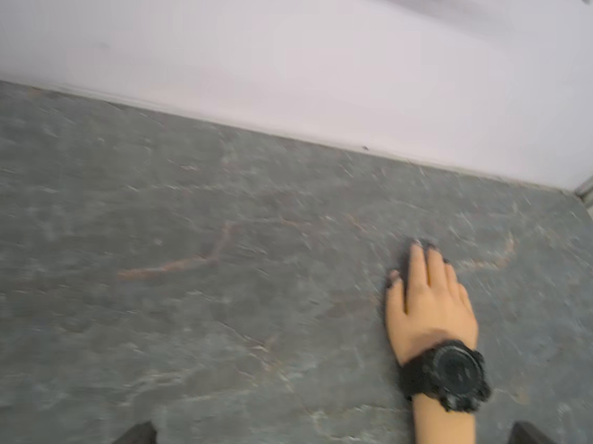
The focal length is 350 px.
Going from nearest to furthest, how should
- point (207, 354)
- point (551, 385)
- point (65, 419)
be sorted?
point (65, 419), point (207, 354), point (551, 385)

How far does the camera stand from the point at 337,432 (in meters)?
0.283

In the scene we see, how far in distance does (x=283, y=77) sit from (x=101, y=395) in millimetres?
349

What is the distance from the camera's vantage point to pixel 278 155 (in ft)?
1.440

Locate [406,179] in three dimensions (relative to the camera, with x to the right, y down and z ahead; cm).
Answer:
(15.4, -5.4, 48.6)

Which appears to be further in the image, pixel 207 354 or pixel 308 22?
pixel 308 22

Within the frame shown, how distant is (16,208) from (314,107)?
32.2cm

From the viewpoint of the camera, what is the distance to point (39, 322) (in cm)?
27.3

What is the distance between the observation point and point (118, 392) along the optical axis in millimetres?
261

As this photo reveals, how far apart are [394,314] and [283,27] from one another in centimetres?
30.5

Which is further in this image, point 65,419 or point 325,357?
point 325,357

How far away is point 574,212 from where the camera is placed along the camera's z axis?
22.44 inches

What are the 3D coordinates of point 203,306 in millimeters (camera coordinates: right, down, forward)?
(-79, 69, 312)

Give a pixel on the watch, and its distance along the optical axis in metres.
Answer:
(452, 374), 0.272 metres

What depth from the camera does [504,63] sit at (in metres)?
0.437

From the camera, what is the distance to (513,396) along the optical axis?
0.346 metres

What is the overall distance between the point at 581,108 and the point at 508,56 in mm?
165

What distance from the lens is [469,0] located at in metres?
0.386
